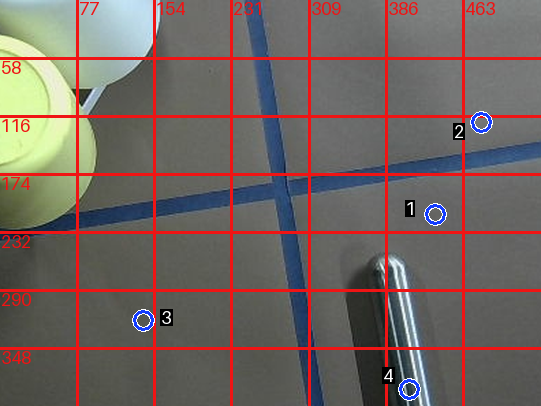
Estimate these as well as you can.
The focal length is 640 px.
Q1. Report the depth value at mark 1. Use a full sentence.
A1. Mark 1 is at a depth of 388 millimeters.

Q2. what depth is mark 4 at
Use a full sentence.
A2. The image puts mark 4 at a depth of 365 millimeters.

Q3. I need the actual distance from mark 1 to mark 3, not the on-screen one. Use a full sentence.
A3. Measured point to point, mark 1 and mark 3 are 185 millimeters apart.

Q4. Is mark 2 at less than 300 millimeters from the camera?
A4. No.

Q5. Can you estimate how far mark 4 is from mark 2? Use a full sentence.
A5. Taking depth into account, mark 2 and mark 4 are 163 millimeters apart.

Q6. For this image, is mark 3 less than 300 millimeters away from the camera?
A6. No.

